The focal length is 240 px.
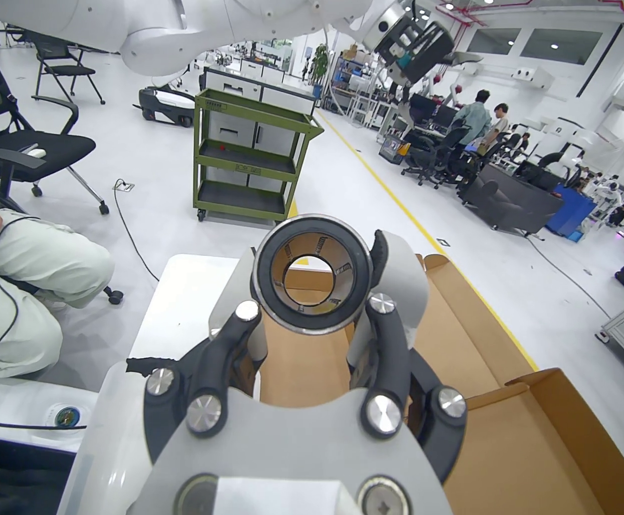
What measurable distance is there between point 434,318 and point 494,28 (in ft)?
24.709

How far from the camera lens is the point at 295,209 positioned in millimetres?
1998

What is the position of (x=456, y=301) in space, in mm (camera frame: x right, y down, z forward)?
(310, 96, 520)

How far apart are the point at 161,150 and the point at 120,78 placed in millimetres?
2910

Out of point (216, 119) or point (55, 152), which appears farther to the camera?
point (216, 119)

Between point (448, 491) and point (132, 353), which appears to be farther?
point (132, 353)

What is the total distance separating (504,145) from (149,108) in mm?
4343

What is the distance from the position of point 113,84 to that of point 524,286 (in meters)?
5.745

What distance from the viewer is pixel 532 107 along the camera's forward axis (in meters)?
4.280

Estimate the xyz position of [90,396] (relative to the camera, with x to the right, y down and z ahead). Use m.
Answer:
(-0.535, 0.337, 0.535)

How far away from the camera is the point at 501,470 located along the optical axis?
28.6cm

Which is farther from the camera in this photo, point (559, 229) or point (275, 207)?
point (559, 229)

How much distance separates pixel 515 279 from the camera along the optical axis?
2.136 m

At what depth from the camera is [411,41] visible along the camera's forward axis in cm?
25.9

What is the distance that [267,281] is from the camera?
0.345ft

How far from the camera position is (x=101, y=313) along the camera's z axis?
0.965 meters

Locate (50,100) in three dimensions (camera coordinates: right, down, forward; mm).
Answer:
(-1397, -837, 1080)

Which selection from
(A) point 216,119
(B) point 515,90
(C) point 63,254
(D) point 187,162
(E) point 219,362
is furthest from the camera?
(B) point 515,90

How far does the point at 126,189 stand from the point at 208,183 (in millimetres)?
557

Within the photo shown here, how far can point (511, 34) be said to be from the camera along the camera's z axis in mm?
4342

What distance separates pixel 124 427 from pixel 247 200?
1516 millimetres

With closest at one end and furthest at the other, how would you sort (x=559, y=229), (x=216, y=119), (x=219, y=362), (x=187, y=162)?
(x=219, y=362) < (x=216, y=119) < (x=187, y=162) < (x=559, y=229)

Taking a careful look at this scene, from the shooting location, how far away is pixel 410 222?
2407 millimetres
